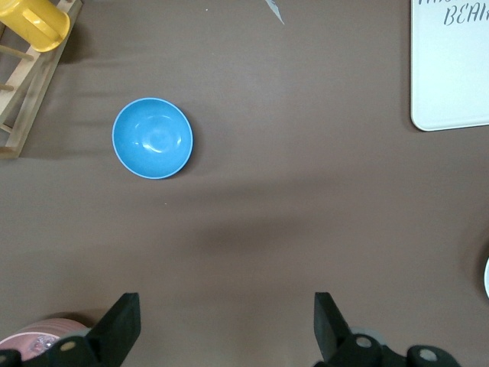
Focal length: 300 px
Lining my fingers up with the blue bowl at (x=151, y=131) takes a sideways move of 0.160 m left.
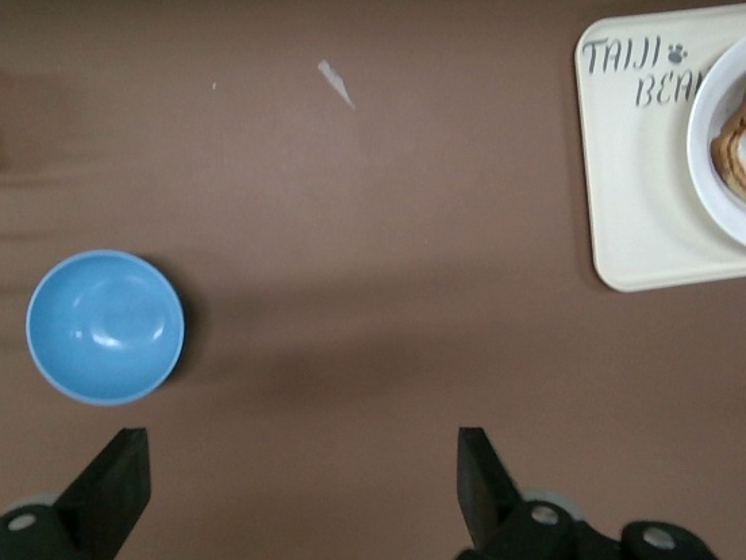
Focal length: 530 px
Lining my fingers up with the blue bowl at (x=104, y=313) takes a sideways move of 0.207 m left.
